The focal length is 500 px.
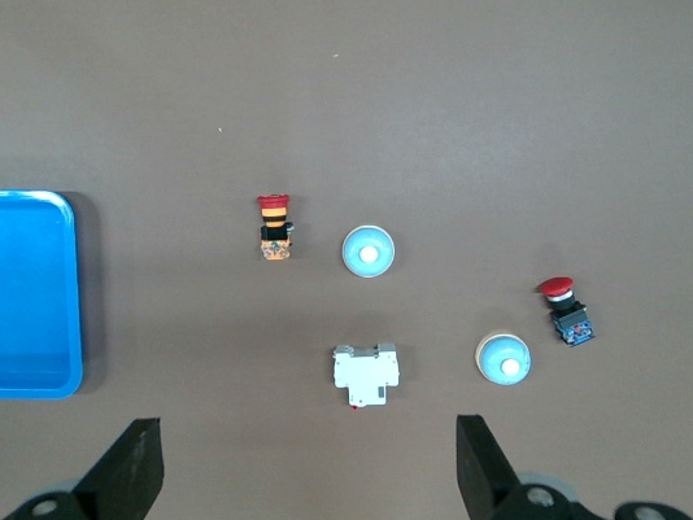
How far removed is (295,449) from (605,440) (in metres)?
0.399

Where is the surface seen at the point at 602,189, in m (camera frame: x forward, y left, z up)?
(0.605, -0.310, 0.085)

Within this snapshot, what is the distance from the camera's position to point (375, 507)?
2.202 ft

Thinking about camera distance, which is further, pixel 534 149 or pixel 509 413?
pixel 509 413

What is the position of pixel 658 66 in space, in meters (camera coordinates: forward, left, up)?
(0.582, -0.368, 0.228)

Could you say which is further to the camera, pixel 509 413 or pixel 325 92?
pixel 509 413

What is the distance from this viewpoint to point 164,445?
0.670 m

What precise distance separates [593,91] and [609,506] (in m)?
0.526

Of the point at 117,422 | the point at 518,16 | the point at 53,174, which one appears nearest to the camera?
the point at 518,16

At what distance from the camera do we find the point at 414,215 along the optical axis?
24.31 inches

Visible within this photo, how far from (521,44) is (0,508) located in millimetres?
913

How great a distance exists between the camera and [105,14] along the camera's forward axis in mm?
596

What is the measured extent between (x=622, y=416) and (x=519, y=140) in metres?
0.374

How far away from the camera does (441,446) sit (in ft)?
2.155

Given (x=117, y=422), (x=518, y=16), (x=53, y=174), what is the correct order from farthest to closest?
(x=117, y=422)
(x=53, y=174)
(x=518, y=16)

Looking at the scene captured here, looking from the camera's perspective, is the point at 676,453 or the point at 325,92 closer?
the point at 325,92

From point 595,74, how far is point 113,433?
76.0 cm

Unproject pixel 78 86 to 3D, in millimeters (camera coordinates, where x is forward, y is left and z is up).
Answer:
(609, 333, 216)

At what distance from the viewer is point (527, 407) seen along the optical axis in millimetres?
646

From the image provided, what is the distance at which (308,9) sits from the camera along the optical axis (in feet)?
1.927

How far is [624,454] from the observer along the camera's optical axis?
2.129ft

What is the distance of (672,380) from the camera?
2.079 feet

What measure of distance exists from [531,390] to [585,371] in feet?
0.236
